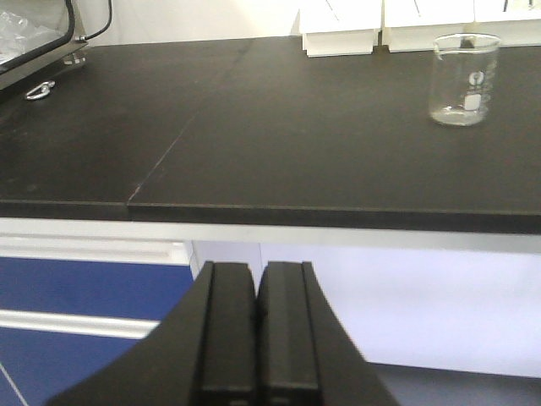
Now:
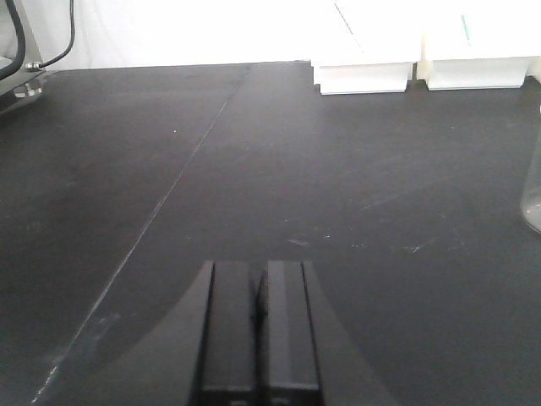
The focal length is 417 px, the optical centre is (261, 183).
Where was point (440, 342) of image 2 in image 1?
[357, 168]
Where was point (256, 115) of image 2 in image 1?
[257, 71]
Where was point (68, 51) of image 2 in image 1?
[107, 27]
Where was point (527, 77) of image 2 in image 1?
[465, 41]
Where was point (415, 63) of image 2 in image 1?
[380, 32]
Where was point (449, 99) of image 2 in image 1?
[403, 57]
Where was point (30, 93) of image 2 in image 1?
[76, 61]
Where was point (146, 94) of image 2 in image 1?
[170, 60]
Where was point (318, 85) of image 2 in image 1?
[305, 51]
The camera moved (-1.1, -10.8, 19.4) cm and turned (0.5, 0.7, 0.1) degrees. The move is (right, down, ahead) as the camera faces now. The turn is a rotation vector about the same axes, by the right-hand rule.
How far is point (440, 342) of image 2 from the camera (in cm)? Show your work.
In image 1: (357, 168)
Lens distortion: small
With the camera's turn undone = (357, 168) rotated by (-0.5, -0.7, -0.1) degrees = (352, 172)
Parallax in y = 172 - 342 = -170 px
Pixels from centre = 172 - 183 = -11 px
Depth = (focal length × move down - pixels from centre × move ahead) / parallax = (417 × (-10.8) - (-11) × 19.4) / (-170) = (-4503.6 - (-213.4)) / (-170) = -4290.2 / (-170) = 25.2 cm
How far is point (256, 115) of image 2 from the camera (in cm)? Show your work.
In image 1: (257, 71)
Lens distortion: small
With the camera's turn undone = (257, 71) rotated by (-0.5, -0.7, -0.1) degrees = (252, 75)
Parallax in y = 75 - 115 = -40 px
Pixels from centre = 75 - 183 = -108 px
Depth = (focal length × move down - pixels from centre × move ahead) / parallax = (417 × (-10.8) - (-108) × 19.4) / (-40) = (-4503.6 - (-2095.2)) / (-40) = -2408.4 / (-40) = 60.2 cm
